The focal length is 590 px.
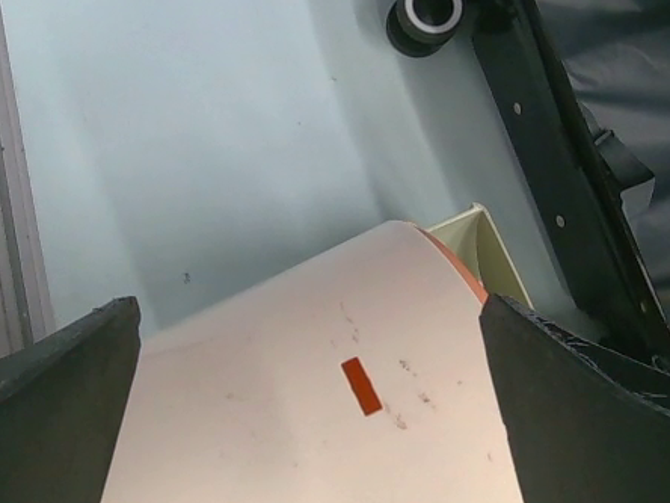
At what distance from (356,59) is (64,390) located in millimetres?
431

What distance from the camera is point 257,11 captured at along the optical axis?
484 mm

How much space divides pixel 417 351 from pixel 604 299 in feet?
0.849

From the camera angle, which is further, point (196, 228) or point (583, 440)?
point (196, 228)

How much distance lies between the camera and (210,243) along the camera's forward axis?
0.454 m

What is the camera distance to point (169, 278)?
44.7cm

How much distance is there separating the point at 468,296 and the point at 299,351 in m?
0.070

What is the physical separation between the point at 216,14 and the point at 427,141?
205mm

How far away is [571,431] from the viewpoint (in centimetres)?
9.8

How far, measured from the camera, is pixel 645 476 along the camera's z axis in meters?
0.077

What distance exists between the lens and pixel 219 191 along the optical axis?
46.0 centimetres

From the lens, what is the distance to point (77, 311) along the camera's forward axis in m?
0.437

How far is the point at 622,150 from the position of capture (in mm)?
492

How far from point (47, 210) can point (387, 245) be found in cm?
30.2

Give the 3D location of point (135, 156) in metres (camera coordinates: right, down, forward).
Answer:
(-0.158, -0.075, 0.456)

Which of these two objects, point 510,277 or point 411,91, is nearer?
point 510,277

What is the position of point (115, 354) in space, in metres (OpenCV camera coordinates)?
(-0.049, 0.023, 0.132)

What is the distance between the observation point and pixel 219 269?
0.452 meters

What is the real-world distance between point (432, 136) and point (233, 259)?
19.1 centimetres

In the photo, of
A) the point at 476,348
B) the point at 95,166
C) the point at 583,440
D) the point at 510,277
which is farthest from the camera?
the point at 95,166

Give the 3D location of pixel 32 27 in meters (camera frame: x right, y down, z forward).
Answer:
(-0.247, -0.182, 0.463)

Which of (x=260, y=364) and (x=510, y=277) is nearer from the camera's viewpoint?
(x=260, y=364)

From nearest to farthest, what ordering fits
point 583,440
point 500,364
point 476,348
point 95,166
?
point 583,440 < point 500,364 < point 476,348 < point 95,166
